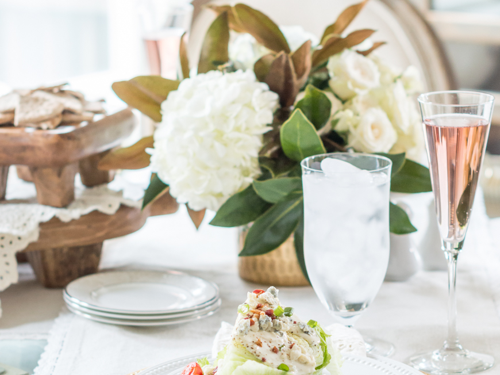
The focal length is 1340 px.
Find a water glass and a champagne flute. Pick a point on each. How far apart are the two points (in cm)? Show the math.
Water glass: pixel (346, 230), depth ≈ 125.3 cm
Champagne flute: pixel (454, 202), depth ≈ 130.2 cm
Difference across the image ≈ 11.0 cm
Depth difference = 130.2 − 125.3 = 4.9 cm
Total distance = √(difference across the image² + depth difference²) = √(11.0² + 4.9²) = 12.0 cm
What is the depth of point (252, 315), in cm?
111.9
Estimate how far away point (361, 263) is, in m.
1.26
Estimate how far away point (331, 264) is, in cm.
127.1
